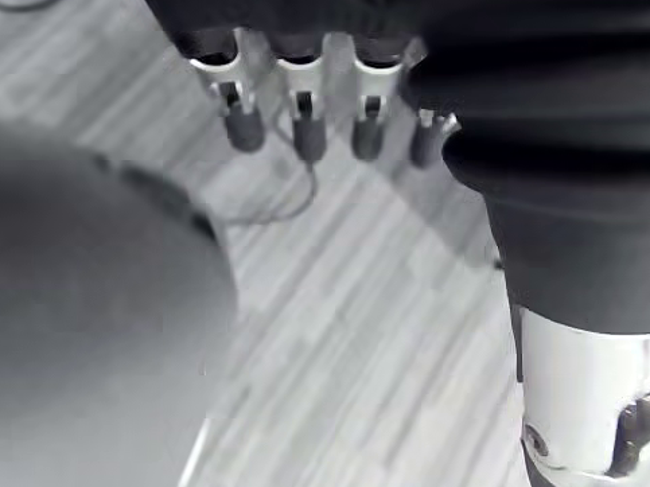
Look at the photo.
Q1. Which is at a greater distance from the camera, point (404,455) or point (211,433)?
A1. point (404,455)

Q2. Estimate the camera's range to point (327,213).
A2. 27.1 in

Q3. In this picture, how far from the camera is point (55,58)?
A3. 20.7 in

Q4. Tell me if point (580,351) is farther away than point (499,382).
A4. no

